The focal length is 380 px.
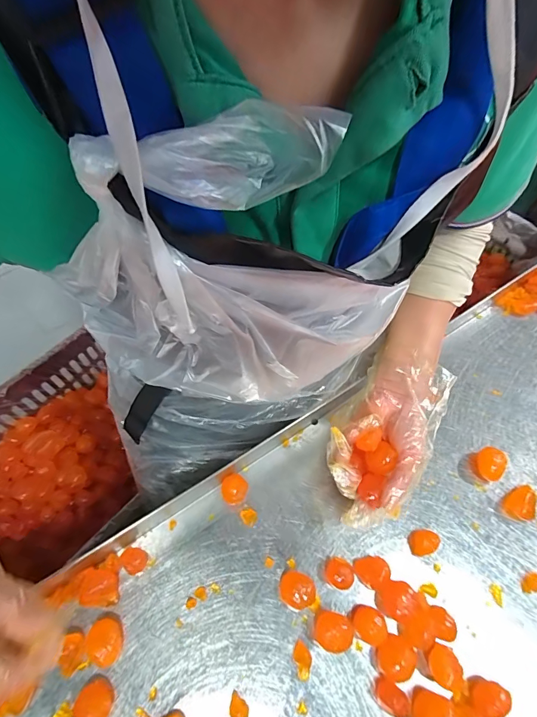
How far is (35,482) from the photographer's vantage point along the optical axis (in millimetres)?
605

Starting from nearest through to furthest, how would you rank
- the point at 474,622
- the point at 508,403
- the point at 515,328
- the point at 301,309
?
the point at 301,309, the point at 474,622, the point at 508,403, the point at 515,328

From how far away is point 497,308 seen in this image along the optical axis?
531mm

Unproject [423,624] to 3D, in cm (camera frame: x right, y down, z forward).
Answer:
(13.6, 23.2, 33.1)

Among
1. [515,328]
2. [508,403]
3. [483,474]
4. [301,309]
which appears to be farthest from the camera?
[515,328]

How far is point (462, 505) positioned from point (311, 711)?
9.24 inches

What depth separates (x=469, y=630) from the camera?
0.347m

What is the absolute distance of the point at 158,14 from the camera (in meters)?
0.127

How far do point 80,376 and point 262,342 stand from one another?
1.908ft

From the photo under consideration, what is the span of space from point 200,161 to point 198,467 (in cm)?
34.2

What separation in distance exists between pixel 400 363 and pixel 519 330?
0.255 m

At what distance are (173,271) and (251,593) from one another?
314 millimetres

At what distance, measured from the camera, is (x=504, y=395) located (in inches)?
18.43

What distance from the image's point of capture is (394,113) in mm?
155

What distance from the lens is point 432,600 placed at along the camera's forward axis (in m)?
0.351

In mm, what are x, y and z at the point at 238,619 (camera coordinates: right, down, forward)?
(-27, 233, 338)

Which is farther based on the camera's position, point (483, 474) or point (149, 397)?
point (483, 474)

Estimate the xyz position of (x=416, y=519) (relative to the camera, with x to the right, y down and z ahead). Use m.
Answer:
(0.152, 0.165, 0.388)

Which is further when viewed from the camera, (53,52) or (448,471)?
(448,471)

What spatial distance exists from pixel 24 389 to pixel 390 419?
1.848 ft

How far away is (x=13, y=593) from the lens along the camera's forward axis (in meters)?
0.242

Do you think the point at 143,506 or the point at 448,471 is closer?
the point at 448,471

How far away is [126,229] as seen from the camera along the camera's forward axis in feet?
0.512
